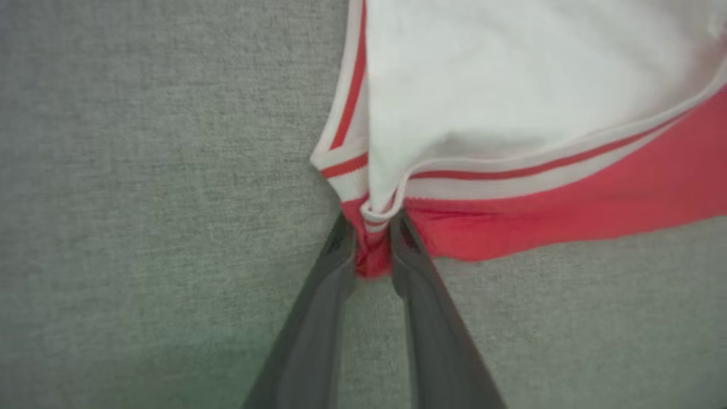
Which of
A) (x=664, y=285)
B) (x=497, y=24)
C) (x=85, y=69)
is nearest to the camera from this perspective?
(x=85, y=69)

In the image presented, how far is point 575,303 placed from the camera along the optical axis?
107mm

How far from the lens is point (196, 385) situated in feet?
0.274

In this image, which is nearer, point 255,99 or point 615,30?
point 255,99

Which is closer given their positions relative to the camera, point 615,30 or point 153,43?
point 153,43

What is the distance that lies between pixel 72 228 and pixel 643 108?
0.668 feet

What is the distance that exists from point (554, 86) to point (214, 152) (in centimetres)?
11.9

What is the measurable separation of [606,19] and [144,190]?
0.570ft

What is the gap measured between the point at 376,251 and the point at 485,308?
4.7 centimetres

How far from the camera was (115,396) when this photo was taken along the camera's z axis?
0.079 metres

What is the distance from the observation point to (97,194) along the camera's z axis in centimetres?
7.6

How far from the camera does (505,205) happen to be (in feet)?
0.321

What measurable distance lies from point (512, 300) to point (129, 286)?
0.415ft

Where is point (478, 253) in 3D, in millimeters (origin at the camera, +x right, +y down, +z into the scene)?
(41, 21, 98)

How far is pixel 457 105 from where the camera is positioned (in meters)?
0.093

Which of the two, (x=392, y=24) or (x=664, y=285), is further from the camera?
(x=664, y=285)

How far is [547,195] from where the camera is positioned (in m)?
0.100

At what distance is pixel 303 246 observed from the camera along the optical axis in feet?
0.284

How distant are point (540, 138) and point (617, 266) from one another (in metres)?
0.067

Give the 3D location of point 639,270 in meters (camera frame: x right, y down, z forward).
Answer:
(0.119, 0.033, 0.113)

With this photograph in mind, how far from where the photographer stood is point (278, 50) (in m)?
0.083

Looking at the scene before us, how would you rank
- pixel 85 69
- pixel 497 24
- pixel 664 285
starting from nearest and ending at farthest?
pixel 85 69
pixel 497 24
pixel 664 285

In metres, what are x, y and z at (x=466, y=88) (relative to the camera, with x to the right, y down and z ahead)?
(0.035, -0.036, 0.094)
